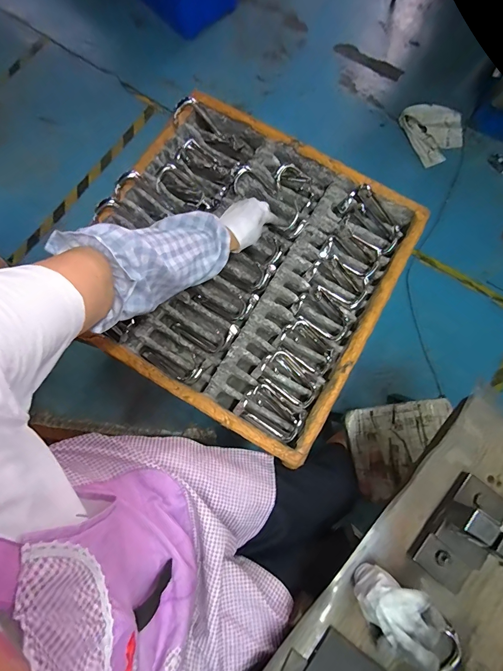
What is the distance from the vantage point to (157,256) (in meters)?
0.417

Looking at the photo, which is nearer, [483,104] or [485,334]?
[485,334]

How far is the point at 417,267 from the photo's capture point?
1.420 meters

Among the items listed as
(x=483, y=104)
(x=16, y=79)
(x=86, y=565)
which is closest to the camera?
(x=86, y=565)

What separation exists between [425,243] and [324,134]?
75.5 centimetres

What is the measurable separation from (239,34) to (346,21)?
54.7cm

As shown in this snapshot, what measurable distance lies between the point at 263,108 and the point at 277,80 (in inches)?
6.17

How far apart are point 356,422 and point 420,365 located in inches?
21.62

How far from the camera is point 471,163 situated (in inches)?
60.07

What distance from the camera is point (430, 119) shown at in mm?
1531

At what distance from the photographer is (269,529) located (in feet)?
1.794

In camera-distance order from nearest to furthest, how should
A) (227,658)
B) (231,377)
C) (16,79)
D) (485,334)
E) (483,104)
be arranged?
(227,658) → (231,377) → (485,334) → (483,104) → (16,79)

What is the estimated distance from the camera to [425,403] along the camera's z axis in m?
0.879

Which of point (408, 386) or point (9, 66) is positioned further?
point (9, 66)

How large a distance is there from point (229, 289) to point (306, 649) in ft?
1.779

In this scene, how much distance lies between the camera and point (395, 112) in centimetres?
156.1

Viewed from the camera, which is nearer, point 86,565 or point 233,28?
point 86,565

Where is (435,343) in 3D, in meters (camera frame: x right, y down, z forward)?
(0.699, 0.031, 1.291)

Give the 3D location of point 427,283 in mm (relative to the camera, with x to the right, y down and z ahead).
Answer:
(716, -213, 1386)

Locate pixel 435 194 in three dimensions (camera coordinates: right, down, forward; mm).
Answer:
(774, -593, 1427)

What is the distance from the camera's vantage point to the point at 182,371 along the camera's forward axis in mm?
638

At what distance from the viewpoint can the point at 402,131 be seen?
5.081 ft

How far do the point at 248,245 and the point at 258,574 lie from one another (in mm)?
539
